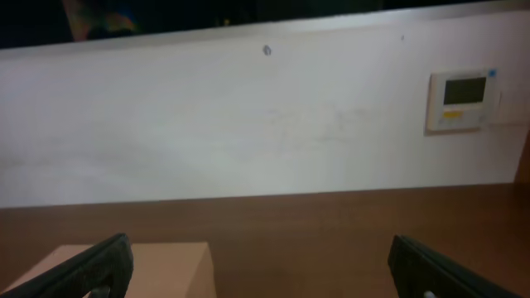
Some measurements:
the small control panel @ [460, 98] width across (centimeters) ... 13.2
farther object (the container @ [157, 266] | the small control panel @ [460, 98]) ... small control panel
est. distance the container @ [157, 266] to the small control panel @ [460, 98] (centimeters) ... 63.5
